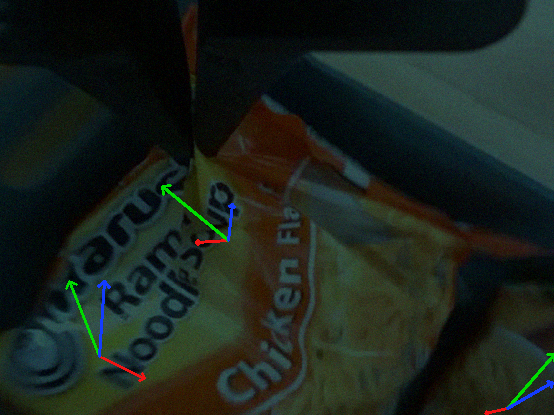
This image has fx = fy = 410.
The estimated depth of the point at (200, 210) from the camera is 11 centimetres.
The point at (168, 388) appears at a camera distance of 10 centimetres.
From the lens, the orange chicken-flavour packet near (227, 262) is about 11 centimetres away.
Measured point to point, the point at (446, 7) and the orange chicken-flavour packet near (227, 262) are 8 centimetres apart.
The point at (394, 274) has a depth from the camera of 12 centimetres.
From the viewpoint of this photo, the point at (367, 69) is 20 centimetres away.
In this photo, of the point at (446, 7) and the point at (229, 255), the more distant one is the point at (229, 255).
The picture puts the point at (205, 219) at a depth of 11 centimetres.
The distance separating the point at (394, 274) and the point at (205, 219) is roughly 5 centimetres.
